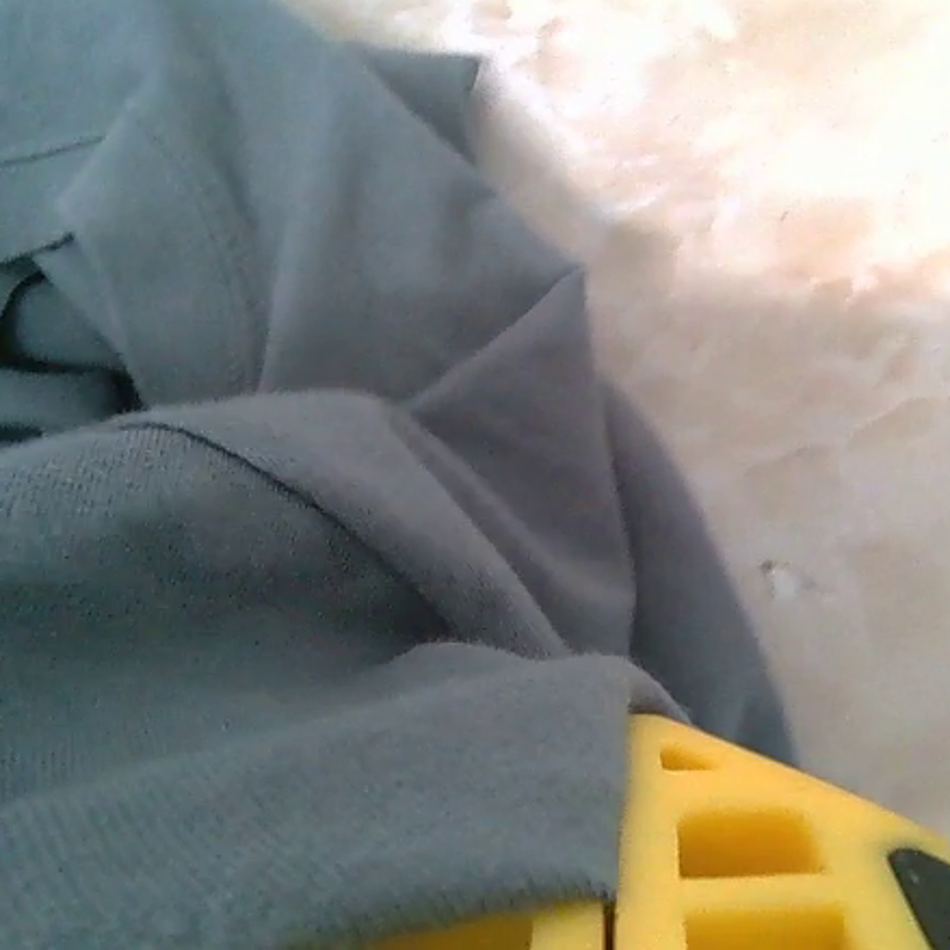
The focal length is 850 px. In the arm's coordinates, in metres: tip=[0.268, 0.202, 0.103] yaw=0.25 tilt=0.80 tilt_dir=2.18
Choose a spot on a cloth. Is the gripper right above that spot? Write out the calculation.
Cloth: at (310, 570)
Where the gripper would land: (734, 732)
Offset right in the image ≈ -0.036 m
Offset up in the image ≈ 0.022 m
Image right, in the arm's axes = (cos(yaw), sin(yaw)) = (cos(0.25), sin(0.25)) = (0.969, 0.247)
Image up, in the arm's axes = (-sin(yaw), cos(yaw)) = (-0.247, 0.969)
Move = offset right × image right + offset up × image up = -0.036 × (0.969, 0.247) + 0.022 × (-0.247, 0.969) = (-0.040, 0.012) m
Target = tip + move = (0.268, 0.202) + (-0.040, 0.012) = (0.228, 0.214) m
Distance to move = √((-0.040)² + 0.012²) = 0.042 m
Lined up (within 0.02 m)? 0.042 ≥ 0.02, so no
